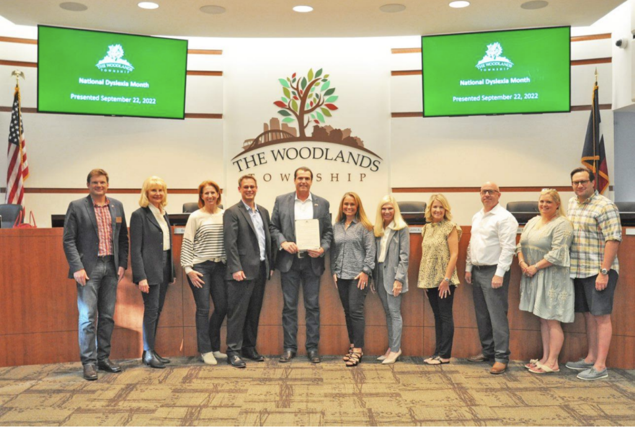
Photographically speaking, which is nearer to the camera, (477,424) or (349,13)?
(477,424)

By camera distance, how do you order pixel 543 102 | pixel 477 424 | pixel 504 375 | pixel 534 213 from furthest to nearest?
pixel 543 102, pixel 534 213, pixel 504 375, pixel 477 424

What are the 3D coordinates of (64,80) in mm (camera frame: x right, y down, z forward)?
(-2868, -1510, 6500)

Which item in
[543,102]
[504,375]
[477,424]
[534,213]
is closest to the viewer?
[477,424]

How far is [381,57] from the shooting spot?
7.59m

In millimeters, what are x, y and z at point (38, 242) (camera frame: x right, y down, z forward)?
(-2313, 239, 4742)

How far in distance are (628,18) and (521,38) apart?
1.32 m

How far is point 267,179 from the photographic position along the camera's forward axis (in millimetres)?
7676

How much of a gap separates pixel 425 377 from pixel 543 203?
1615 mm

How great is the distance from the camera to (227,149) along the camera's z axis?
7625mm

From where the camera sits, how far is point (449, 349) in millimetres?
4797

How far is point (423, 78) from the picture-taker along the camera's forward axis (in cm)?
696

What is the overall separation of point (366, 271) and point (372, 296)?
41 centimetres

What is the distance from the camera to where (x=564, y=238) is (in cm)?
433

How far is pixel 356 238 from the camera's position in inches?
191

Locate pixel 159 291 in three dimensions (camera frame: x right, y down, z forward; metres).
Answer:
(-1.30, 0.64, 4.70)

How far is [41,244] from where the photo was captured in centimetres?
475

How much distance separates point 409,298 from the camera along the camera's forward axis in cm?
504

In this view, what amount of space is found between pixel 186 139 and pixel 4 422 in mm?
4742

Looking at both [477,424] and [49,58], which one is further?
[49,58]

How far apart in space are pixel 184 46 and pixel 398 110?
112 inches

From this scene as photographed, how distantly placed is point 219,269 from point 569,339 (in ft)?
9.75

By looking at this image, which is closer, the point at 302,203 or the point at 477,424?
the point at 477,424
